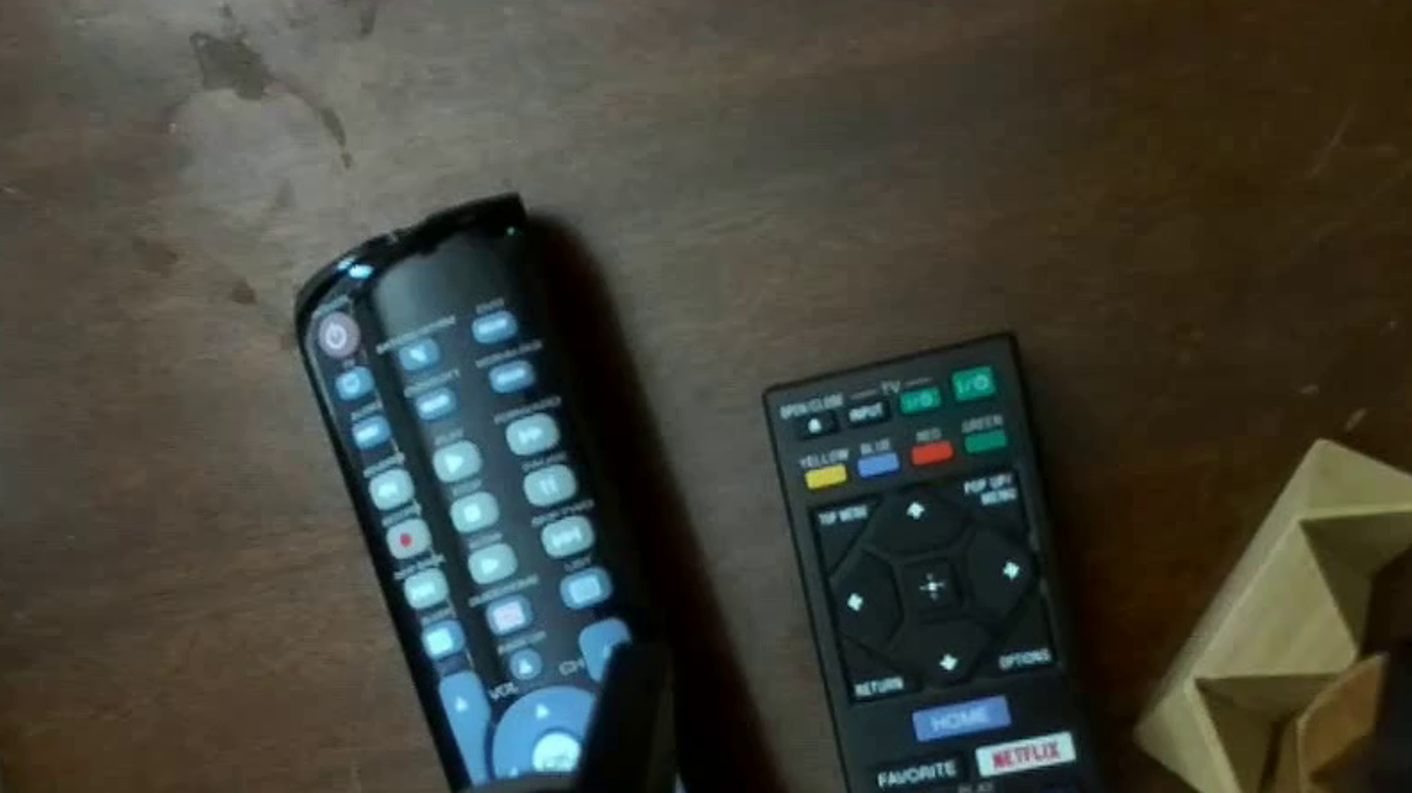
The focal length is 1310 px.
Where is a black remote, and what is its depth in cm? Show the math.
Position in the image: (907, 450)
Edges: (830, 701), (1068, 649)
Span in pixels = √((1068 - 830)² + (701 - 649)²) = 244 px
Actual span ≈ 4.2 cm
Depth = focal length · actual span / span in pixels = 1310 · 4.2 / 244 = 22.5 cm
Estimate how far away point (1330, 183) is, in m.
0.230
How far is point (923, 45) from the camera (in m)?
0.241
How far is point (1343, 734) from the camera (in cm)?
18.8
